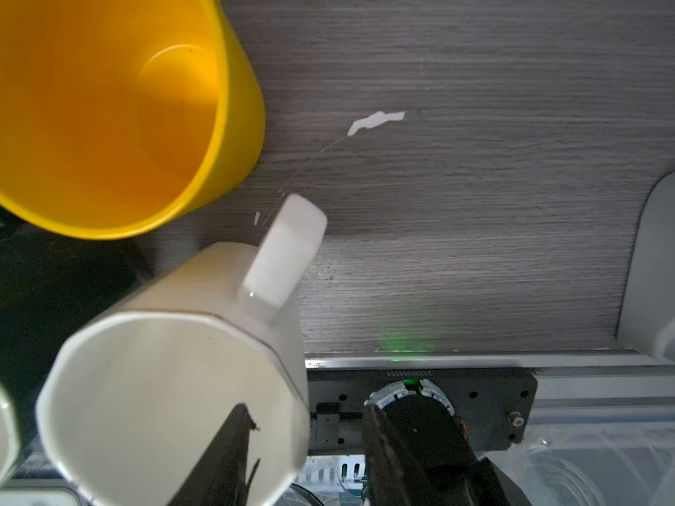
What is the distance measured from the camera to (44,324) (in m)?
0.093

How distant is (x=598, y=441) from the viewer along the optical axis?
10.61 inches

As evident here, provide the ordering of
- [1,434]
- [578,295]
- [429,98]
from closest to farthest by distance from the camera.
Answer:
[1,434] → [429,98] → [578,295]

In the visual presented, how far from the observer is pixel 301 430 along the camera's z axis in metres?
0.087

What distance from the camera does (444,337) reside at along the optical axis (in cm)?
22.3

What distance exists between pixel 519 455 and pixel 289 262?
11.61 inches

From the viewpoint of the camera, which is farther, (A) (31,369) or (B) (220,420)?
(B) (220,420)

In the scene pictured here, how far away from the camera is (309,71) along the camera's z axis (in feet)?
0.520

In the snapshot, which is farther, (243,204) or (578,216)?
(578,216)

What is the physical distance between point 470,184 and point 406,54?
0.083 meters

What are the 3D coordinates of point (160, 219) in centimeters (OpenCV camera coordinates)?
(-5.2, -0.9, 7.7)

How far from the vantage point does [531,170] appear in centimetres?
19.4

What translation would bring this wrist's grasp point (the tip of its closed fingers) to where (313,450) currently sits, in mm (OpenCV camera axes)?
(-9, 94, 127)

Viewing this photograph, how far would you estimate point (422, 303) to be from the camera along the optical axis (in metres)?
0.212

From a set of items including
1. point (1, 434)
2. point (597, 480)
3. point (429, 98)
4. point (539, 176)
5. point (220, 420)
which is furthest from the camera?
point (597, 480)

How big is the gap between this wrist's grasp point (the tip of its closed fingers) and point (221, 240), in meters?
0.123

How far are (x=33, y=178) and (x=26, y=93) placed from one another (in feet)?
0.107

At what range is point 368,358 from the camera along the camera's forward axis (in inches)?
8.65

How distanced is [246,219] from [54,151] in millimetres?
95

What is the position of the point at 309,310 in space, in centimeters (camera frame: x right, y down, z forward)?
(-2.2, 3.9, 20.2)

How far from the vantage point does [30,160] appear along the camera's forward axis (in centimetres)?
8.4

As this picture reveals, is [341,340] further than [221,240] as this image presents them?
Yes

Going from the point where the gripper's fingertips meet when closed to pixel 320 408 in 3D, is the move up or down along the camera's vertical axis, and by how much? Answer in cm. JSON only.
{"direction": "down", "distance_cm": 5.7}

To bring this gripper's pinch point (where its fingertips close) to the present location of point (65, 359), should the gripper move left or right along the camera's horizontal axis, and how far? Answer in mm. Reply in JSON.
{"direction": "left", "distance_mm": 67}

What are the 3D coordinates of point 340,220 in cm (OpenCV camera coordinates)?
(0.1, -1.9, 18.6)

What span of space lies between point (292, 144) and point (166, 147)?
0.240 feet

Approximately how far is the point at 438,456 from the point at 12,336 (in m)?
0.200
